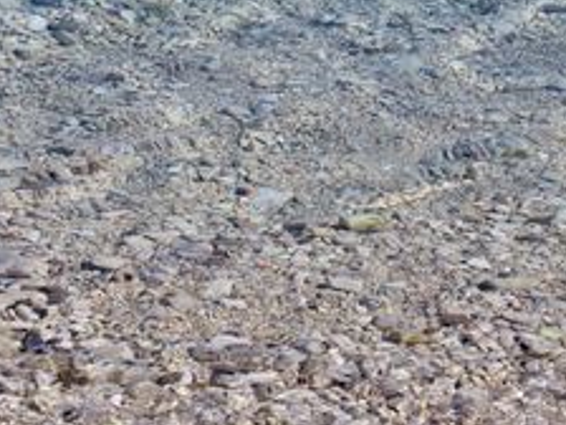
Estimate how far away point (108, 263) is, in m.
4.250
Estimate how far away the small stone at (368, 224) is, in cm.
454.1
